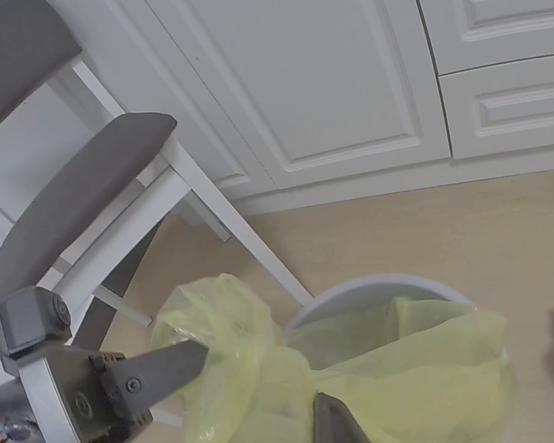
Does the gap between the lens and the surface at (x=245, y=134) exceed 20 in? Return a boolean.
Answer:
True
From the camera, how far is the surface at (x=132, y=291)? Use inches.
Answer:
38.7 in.
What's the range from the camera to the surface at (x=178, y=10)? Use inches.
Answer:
18.6 in.
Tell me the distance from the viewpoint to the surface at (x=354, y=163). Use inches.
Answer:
25.3 in.
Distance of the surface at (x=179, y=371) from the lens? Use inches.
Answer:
5.4 in.
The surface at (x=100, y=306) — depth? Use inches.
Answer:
36.3 in.
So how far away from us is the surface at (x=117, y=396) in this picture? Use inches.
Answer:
5.0 in.
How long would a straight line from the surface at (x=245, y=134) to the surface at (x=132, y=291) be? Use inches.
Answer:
26.3 in.
